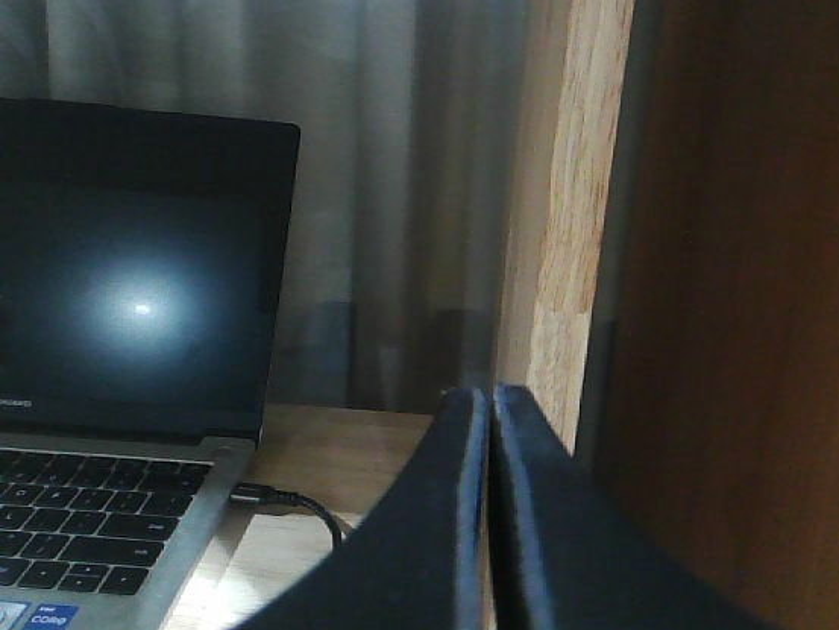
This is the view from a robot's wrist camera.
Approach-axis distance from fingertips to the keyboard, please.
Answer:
approximately 21.7 centimetres
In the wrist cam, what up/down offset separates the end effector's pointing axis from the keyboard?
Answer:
19.8 centimetres down
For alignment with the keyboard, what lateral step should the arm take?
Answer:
20.3 centimetres to the left
